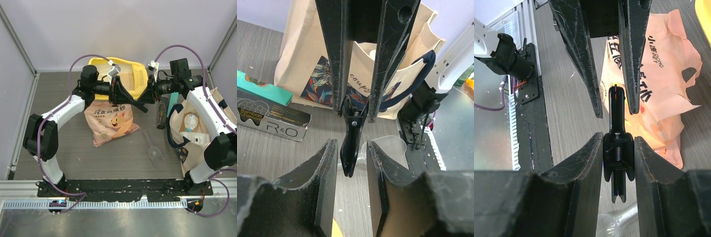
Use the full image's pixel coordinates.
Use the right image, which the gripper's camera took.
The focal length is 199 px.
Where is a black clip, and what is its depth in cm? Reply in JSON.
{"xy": [619, 146], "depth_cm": 14.8}
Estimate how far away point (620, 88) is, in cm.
15.9
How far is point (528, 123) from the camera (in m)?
0.543
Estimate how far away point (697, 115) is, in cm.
38.6
